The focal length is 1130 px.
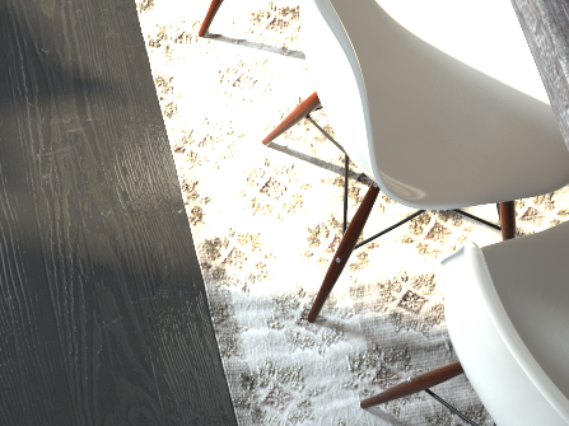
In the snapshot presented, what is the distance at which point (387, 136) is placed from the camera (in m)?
1.78

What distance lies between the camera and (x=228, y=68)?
2311mm

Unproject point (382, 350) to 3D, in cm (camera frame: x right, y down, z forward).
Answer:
(18, 25, 204)

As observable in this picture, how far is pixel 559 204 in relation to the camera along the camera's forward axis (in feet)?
7.37

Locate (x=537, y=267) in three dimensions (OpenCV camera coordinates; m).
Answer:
(0.37, 0.08, 1.68)

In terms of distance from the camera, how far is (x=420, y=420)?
6.51 ft

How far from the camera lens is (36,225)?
82.1 inches

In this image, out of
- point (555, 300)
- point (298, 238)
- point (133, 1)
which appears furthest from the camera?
point (133, 1)

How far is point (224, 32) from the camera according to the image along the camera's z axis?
7.72ft

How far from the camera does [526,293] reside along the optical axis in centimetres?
167

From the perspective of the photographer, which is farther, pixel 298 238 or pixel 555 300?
pixel 298 238

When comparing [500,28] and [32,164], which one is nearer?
[500,28]

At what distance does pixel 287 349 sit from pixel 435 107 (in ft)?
1.68

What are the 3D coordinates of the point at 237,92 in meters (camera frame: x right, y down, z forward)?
(-0.10, -0.24, 2.29)

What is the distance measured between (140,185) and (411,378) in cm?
66

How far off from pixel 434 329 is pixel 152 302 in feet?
1.70

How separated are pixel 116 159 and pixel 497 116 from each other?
749 mm

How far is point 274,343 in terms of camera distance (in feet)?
6.62

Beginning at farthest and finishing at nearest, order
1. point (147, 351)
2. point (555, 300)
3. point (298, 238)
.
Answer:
point (298, 238), point (147, 351), point (555, 300)

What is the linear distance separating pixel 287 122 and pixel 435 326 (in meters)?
0.47

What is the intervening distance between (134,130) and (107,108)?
0.24 ft

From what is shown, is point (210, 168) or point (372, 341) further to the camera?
point (210, 168)

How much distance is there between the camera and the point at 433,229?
2180 millimetres
